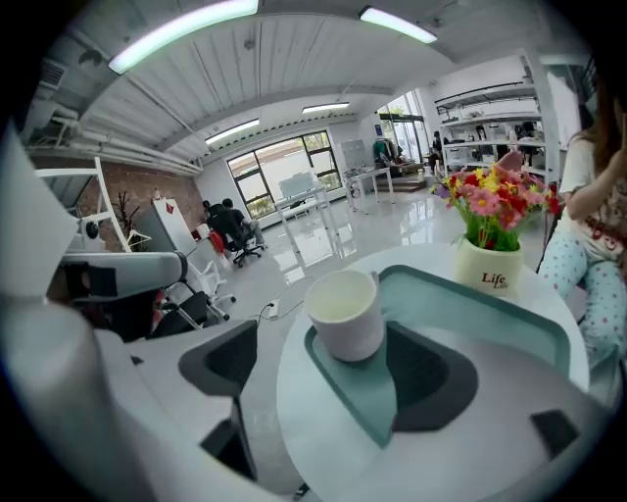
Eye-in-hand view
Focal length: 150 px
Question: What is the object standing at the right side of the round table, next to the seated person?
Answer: It is a cream-coloured pot holding a bouquet of colourful flowers.

Question: What depth does the camera see the spot at pixel (335, 177) at? Round it.
Answer: The estimated depth of the spot at pixel (335, 177) from the camera is 4.9 m.

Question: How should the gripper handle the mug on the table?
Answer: The gripper should close gently around the sides of the mug and keep it upright while lifting it.

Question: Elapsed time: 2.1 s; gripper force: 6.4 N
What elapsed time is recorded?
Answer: The recorded elapsed time is 2.1 s.

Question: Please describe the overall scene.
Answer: The photo shows a bright indoor workspace with a glossy floor, large windows and long ceiling lights. In the foreground, a round white table holds a tray, a mug and a pot of colourful flowers, with a person at the right edge. Desks, chairs and shelving can be seen in the background.

Question: Tell me if the spot at pixel (324, 294) is nearer to the camera than 0.29 m.
Answer: yep

Question: How far does the spot at pixel (191, 210) lie from the point of view of this shot? Round it.
Answer: In camera coordinates, the spot at pixel (191, 210) has a depth of 2.9 m.

Question: From the spot at pixel (335, 177), how far is the spot at pixel (324, 294)? Round it.
Answer: The distance of the spot at pixel (335, 177) from the spot at pixel (324, 294) is about 5.5 m.

